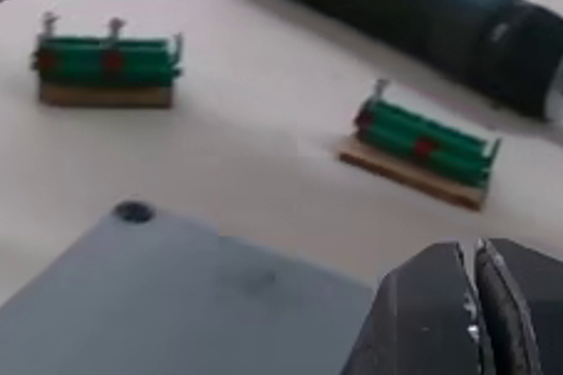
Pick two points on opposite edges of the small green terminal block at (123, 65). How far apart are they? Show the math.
Actual size ~ 4.6 cm
Opposite edges: (33, 59), (179, 69)
Apparent size = sqrt((179 - 33)**2 + (69 - 59)**2) = 146 px
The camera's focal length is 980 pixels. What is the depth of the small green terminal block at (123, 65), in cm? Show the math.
Distance from the camera = focal length * actual size / apparent size = 980 * 4.6 / 146 = 30.9 cm
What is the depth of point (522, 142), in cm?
36.0
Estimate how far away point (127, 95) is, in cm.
32.2
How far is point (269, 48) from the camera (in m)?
0.38
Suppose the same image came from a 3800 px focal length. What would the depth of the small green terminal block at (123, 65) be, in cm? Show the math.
Distance from the camera = focal length * actual size / apparent size = 3800 * 4.6 / 146 = 119.7 cm
